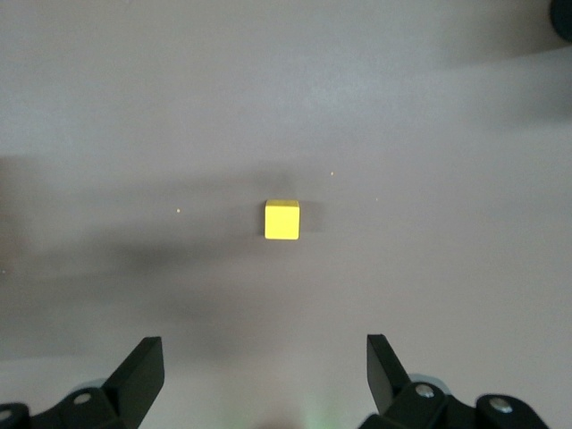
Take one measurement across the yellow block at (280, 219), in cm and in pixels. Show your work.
Real size ≈ 5.5 cm
Edges: (263, 219), (300, 219)
Size in the image = 300 - 263 = 37 px
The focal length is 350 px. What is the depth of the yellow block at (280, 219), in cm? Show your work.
Depth = focal length * real size / size in the image = 350 * 5.5 / 37 = 52.0 cm
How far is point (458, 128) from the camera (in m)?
0.52
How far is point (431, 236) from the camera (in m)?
0.56
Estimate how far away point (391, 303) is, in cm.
59.1
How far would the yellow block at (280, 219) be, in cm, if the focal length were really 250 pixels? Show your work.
Depth = focal length * real size / size in the image = 250 * 5.5 / 37 = 37.2 cm
